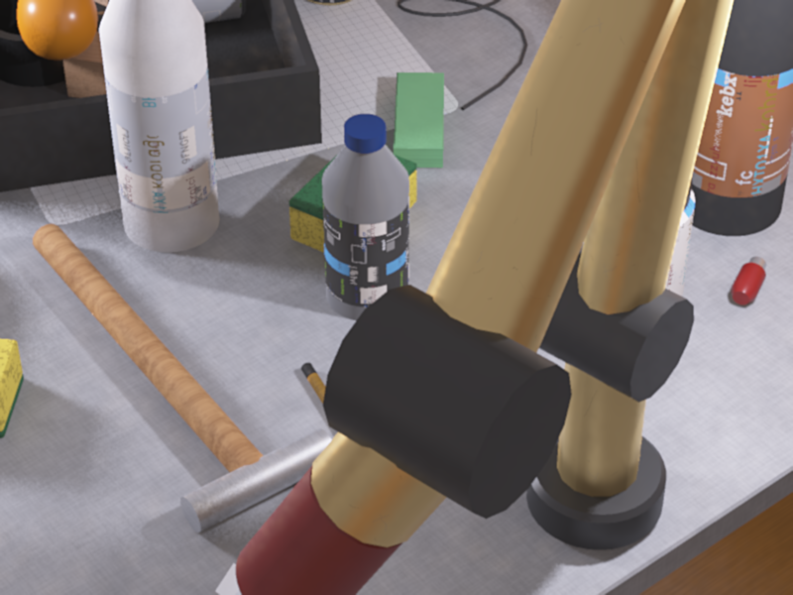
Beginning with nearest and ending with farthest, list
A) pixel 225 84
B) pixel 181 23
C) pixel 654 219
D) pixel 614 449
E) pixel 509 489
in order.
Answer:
pixel 509 489, pixel 654 219, pixel 614 449, pixel 181 23, pixel 225 84

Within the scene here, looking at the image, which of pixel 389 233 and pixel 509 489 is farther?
pixel 389 233

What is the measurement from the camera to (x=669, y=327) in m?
1.222

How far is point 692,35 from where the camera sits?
3.630ft

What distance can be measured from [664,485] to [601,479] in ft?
0.167

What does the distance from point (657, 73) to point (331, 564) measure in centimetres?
39.4

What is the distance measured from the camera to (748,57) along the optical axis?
144.9cm

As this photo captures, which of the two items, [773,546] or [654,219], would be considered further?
[773,546]

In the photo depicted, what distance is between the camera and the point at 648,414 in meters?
1.422

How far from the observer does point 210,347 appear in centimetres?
147.3

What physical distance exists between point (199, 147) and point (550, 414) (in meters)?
0.725

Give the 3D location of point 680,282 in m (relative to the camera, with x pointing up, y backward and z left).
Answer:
(0.011, -1.483, -0.212)

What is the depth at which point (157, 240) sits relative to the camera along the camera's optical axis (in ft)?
5.067

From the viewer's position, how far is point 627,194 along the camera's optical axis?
116.7 centimetres

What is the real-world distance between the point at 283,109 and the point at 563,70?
0.750 metres

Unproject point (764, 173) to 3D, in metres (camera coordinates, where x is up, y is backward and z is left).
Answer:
(0.096, -1.526, -0.283)

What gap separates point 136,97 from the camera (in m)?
1.452
